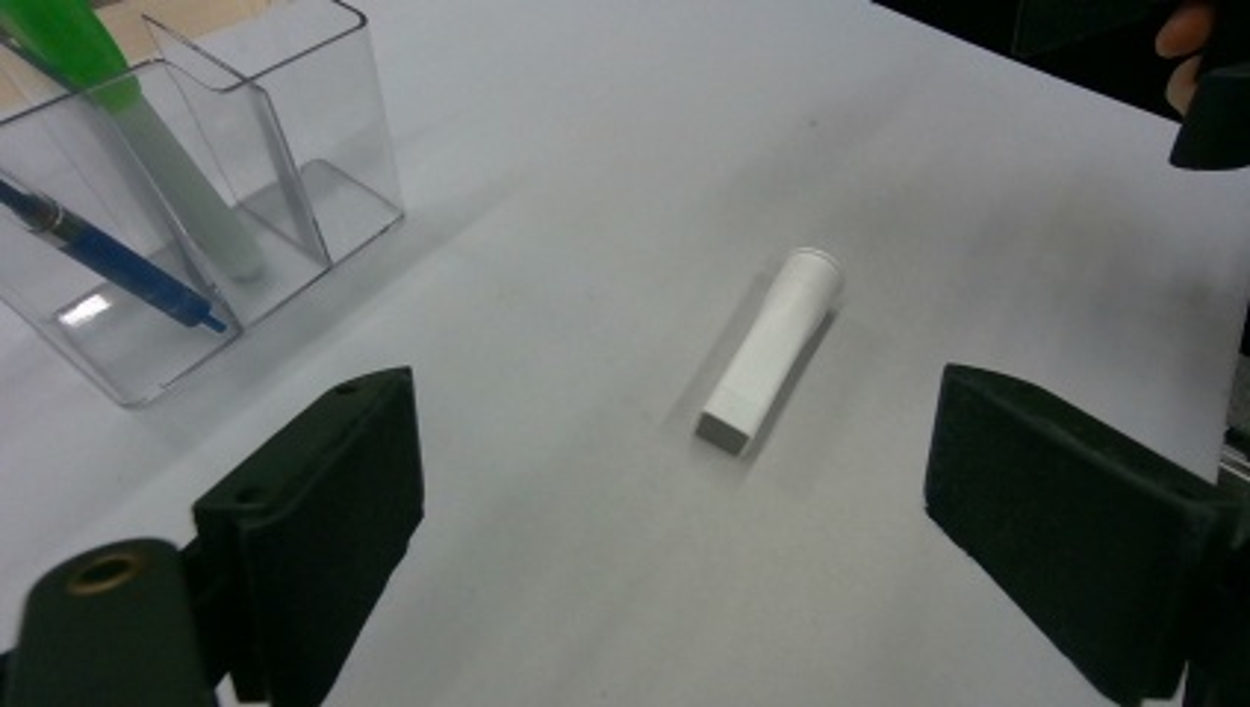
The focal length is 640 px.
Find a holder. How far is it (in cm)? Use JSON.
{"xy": [213, 154], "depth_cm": 18.6}
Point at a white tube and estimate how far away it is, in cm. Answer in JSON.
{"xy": [806, 290], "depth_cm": 24.5}
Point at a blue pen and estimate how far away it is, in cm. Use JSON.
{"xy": [45, 216], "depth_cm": 15.8}
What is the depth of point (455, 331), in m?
0.246
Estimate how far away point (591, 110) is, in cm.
33.4
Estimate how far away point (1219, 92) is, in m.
0.139
